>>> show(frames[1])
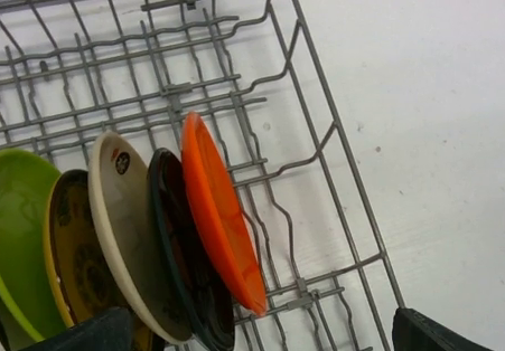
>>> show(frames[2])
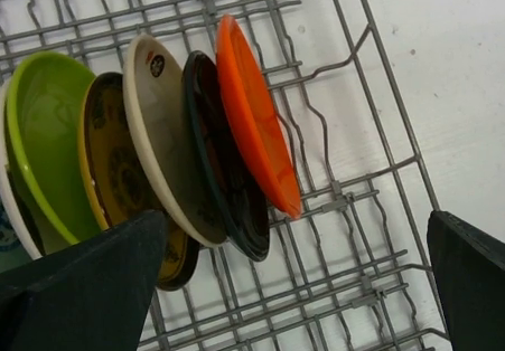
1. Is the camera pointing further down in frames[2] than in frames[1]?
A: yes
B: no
A
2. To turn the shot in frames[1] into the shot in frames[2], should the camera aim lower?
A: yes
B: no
A
